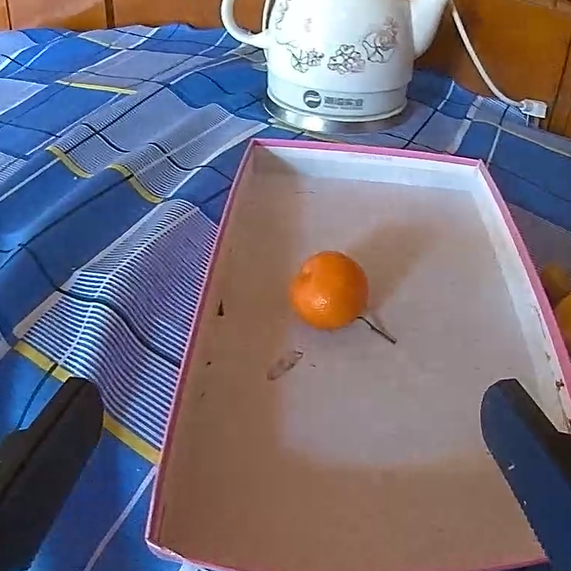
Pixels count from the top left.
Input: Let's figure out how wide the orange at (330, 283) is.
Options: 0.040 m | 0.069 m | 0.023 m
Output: 0.040 m
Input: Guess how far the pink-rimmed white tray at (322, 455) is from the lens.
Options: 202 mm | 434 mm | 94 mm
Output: 202 mm
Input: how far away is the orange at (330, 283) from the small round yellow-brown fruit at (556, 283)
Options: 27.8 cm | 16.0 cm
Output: 16.0 cm
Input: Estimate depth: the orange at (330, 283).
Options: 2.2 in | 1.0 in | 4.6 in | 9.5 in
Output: 9.5 in
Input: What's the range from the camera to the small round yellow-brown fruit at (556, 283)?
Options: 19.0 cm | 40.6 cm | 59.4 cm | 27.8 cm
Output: 27.8 cm
